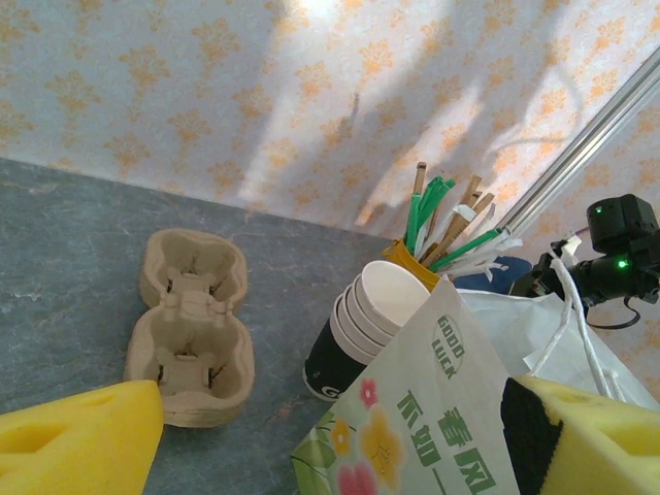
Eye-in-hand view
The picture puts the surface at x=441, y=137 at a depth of 0.714 m.
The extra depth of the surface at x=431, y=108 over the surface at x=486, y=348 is 0.451 m.
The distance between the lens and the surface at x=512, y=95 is 0.692 m.
